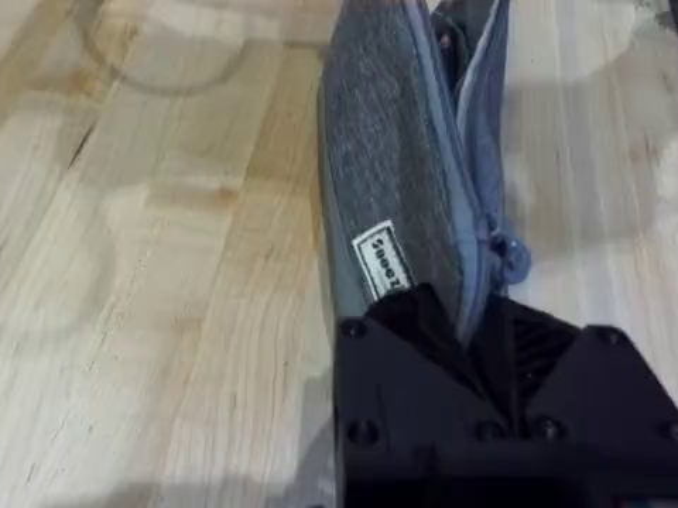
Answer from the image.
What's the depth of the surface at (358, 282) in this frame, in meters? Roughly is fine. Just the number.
0.23
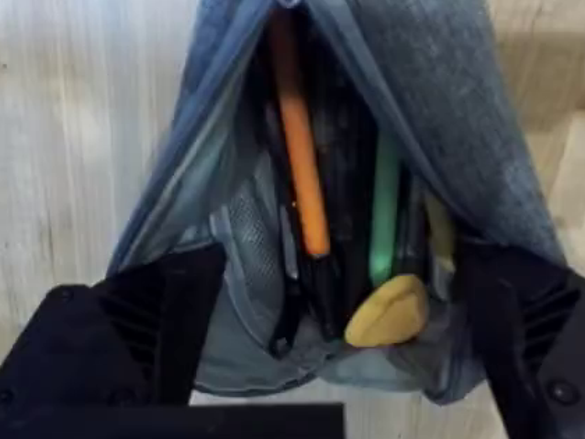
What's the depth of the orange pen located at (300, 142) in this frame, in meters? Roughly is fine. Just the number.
0.20
